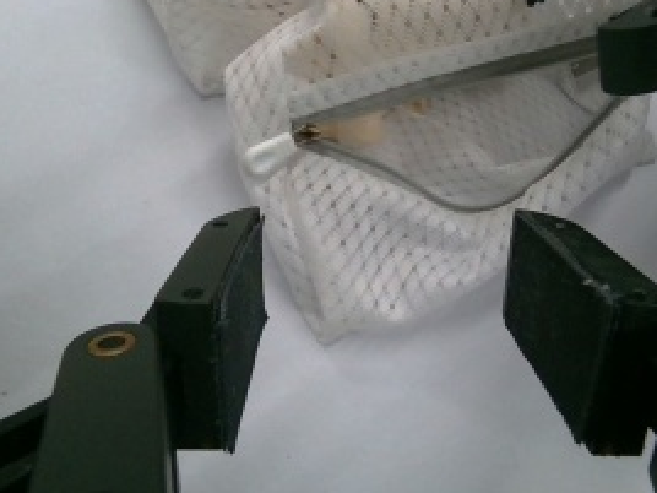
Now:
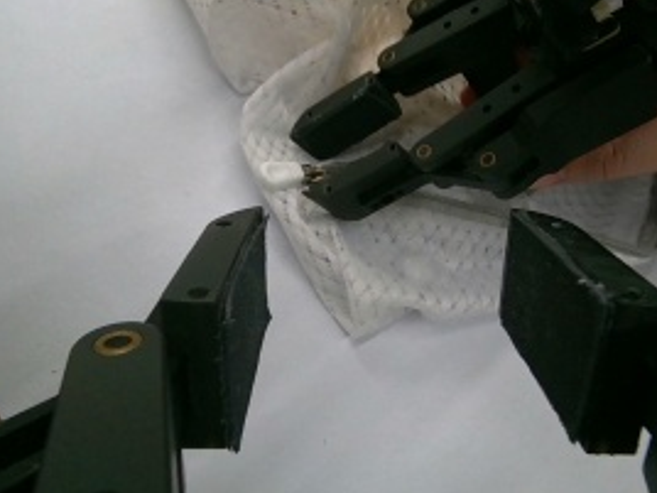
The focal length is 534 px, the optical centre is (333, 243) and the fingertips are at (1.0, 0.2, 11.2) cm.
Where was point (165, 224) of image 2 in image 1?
[123, 235]
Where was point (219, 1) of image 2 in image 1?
out of view
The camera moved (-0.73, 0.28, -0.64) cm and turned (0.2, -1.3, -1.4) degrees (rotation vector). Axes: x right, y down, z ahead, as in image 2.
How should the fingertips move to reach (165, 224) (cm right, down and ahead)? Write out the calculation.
Same point in image 1: (123, 235)
Lens distortion: small
Without the rotation = (123, 235) rotated by (-0.2, 1.3, 1.4) degrees = (137, 232)
Shift in x = 137 − 165 = -28 px
Pixels from centre = 137 − 333 = -196 px
Depth = (focal length × move right − pixels from centre × move ahead) ÷ shift = (534 × (-0.73) − (-196) × (-0.64)) ÷ (-28) = (-389.82 − 125.44) ÷ (-28) = -515.26 ÷ (-28) = 18.4 cm
Right of the camera = (x − centre x) × depth ÷ focal length = (165 − 333) × 18.4 ÷ 534 = -5.8 cm
Down from the camera = (y − centre y) × depth ÷ focal length = (224 − 243) × 18.4 ÷ 534 = -0.7 cm
Offset = (right, down, depth) − fingertips = (-5.8, -0.7, 18.4) − (1.0, 0.2, 11.2) = (-6.8, -0.9, 7.2) cm
Between the fingers? no
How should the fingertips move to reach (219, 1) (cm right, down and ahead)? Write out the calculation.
Same point in image 1: out of view, so can't triangulate
Depth ≈ 20.3 cm
Right of the camera = (x − centre x) × depth ÷ focal length = (219 − 333) × 20.3 ÷ 534 = -4.3 cm
Down from the camera = (y − centre y) × depth ÷ focal length = (1 − 243) × 20.3 ÷ 534 = -9.2 cm
Offset = (right, down, depth) − fingertips = (-4.3, -9.2, 20.3) − (1.0, 0.2, 11.2) = (-5.3, -9.4, 9.1) cm
Between the fingers? no
